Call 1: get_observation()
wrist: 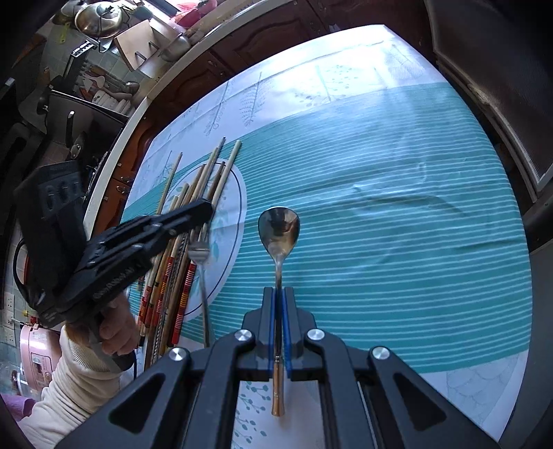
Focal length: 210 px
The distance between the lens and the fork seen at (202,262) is 8 in.
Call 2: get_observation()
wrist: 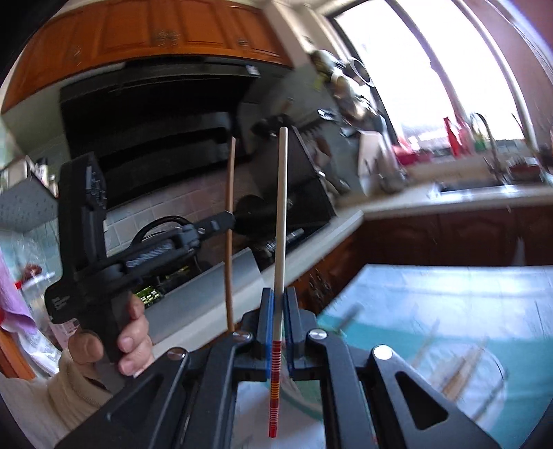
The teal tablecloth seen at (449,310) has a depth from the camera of 12 in.
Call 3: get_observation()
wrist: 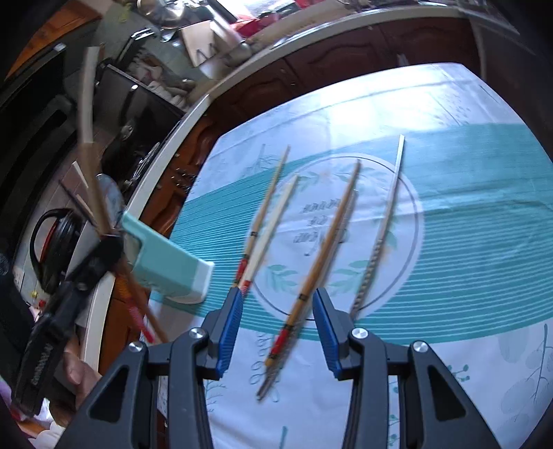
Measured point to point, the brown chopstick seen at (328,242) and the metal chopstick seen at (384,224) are 2 in apart.
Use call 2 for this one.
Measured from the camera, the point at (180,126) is 34 in away.
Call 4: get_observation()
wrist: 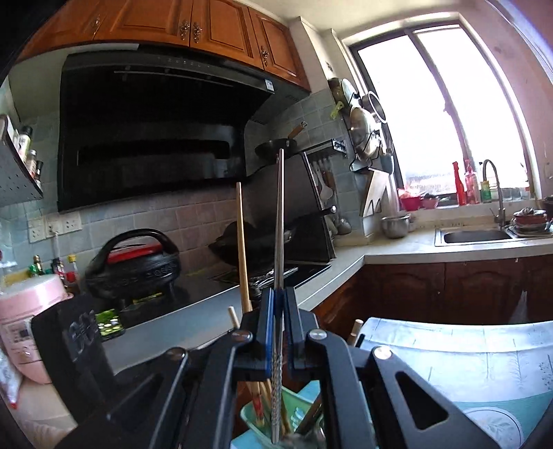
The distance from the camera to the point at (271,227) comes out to 42 in.
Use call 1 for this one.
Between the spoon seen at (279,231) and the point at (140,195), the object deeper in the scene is the point at (140,195).
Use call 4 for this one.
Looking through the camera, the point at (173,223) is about 34 in away.
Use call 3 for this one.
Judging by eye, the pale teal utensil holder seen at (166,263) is 9 in from the camera.
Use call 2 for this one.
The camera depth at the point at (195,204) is 39 in.
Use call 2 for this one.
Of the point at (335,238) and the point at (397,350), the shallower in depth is the point at (397,350).
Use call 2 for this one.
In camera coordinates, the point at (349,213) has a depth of 38 in.
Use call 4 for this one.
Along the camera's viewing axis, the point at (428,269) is 26 in out.
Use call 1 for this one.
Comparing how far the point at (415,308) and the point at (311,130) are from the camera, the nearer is the point at (415,308).
